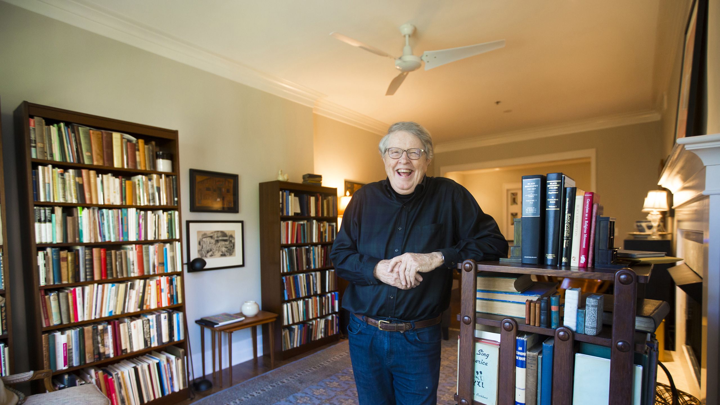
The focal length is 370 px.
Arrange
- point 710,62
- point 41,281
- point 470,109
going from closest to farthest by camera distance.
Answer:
point 710,62
point 41,281
point 470,109

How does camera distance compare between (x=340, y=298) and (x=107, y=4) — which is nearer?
(x=107, y=4)

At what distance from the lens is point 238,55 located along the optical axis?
3.46 metres

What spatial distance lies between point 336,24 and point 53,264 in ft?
8.41

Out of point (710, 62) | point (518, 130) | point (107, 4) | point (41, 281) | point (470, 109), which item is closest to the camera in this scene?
point (710, 62)

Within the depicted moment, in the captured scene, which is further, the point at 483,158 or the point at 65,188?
the point at 483,158

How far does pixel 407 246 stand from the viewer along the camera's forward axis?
1.38 m

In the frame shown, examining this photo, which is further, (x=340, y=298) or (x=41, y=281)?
(x=340, y=298)

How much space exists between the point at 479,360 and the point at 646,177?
19.2ft

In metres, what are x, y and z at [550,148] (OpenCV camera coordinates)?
(3.17, -0.89, 6.16)

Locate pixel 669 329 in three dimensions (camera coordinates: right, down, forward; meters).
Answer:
(2.57, 1.06, 3.07)

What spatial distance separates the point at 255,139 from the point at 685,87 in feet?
11.4

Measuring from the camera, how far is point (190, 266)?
3195 millimetres

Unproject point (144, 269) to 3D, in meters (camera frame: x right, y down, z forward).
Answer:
(-1.58, 0.49, 2.70)

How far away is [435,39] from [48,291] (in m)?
3.39

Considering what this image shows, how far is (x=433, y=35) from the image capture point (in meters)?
3.11

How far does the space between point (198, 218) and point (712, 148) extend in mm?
3432

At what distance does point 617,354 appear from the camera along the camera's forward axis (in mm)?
808

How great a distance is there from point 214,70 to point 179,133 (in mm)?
731

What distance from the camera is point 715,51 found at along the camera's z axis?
156 centimetres

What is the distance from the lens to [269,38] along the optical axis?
10.3 ft

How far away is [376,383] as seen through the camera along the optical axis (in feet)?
4.50

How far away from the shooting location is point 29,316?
2.40 m
